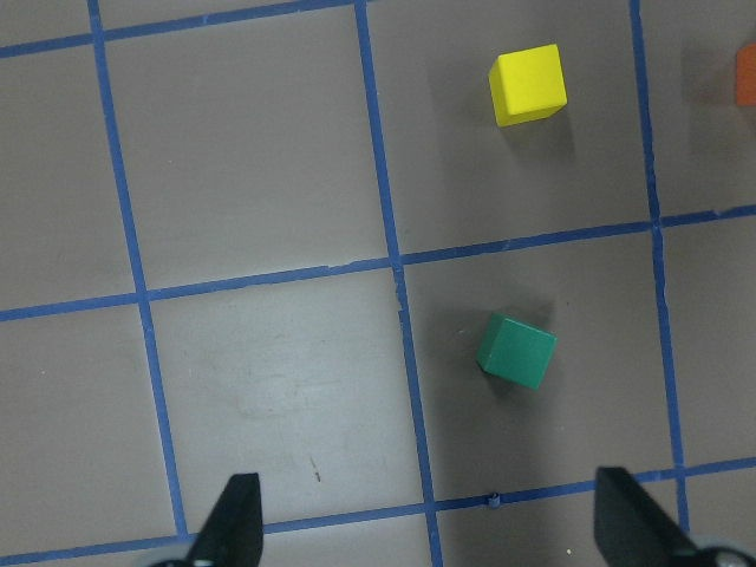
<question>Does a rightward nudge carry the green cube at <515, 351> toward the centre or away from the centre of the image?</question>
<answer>away from the centre</answer>
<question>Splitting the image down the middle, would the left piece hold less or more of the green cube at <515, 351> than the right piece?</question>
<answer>less</answer>
